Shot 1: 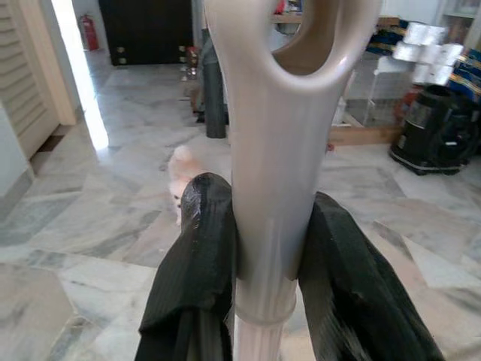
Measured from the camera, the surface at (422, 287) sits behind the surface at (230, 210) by 946 mm.
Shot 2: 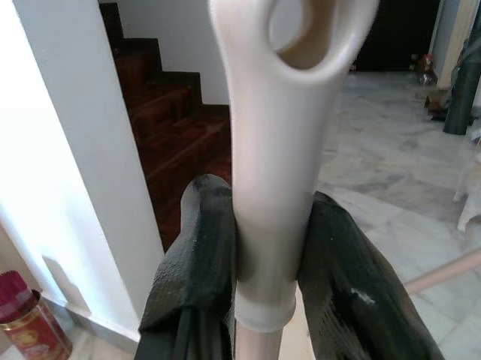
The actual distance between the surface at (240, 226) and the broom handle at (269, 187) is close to 14 mm.
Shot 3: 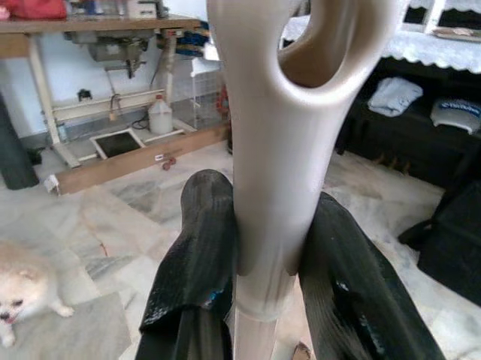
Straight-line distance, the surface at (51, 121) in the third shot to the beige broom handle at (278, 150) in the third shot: 1885 mm.
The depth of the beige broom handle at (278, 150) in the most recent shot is 61 mm.
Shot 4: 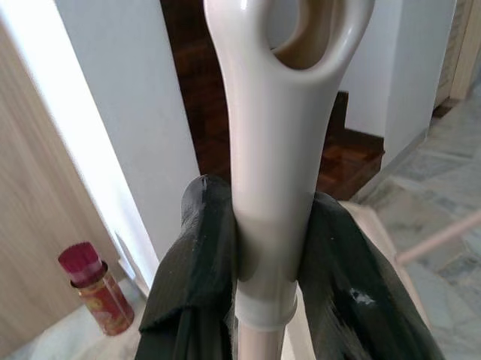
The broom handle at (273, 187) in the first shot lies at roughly 67 mm from the camera.
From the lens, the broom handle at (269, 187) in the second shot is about 69 mm away.
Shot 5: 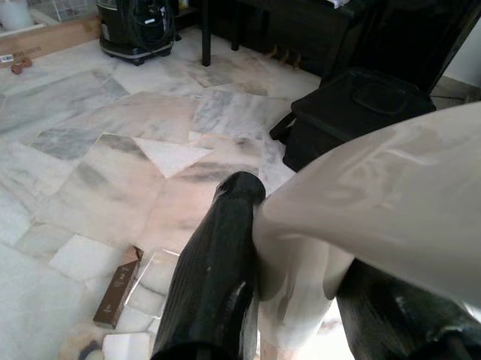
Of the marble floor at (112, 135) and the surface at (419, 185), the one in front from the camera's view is the surface at (419, 185).
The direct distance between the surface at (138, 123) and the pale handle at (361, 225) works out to 1244 mm.
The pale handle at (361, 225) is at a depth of 81 mm.
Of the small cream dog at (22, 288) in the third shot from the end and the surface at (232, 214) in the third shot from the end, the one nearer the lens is the surface at (232, 214) in the third shot from the end.
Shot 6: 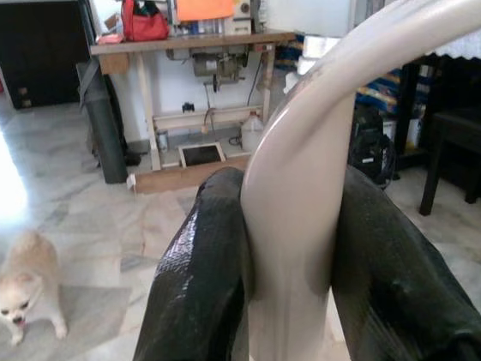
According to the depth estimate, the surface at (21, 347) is 981 mm from the camera.
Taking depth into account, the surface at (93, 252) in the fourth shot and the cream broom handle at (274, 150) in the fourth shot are 927 mm apart.
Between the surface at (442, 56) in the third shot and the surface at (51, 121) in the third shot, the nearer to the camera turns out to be the surface at (442, 56) in the third shot.
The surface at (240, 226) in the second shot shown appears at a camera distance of 77 mm.
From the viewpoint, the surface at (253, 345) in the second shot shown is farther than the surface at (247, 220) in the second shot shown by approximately 37 mm.
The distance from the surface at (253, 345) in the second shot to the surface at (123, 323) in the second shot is 868 mm.
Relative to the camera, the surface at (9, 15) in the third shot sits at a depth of 1198 mm.
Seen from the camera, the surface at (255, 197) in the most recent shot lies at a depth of 68 mm.
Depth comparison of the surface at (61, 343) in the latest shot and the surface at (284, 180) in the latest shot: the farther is the surface at (61, 343) in the latest shot.
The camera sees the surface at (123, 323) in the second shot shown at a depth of 835 mm.
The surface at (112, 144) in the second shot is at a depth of 617 mm.
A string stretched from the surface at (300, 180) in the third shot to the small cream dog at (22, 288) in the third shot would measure 931 mm.
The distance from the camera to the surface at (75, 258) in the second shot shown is 767 mm.
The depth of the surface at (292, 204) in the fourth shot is 71 mm.
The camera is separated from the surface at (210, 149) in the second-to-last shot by 1165 mm.
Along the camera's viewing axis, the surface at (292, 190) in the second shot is 69 mm out.
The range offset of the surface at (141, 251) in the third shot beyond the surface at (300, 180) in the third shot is 1084 mm.
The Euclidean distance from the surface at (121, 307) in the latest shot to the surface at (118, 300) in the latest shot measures 33 mm.
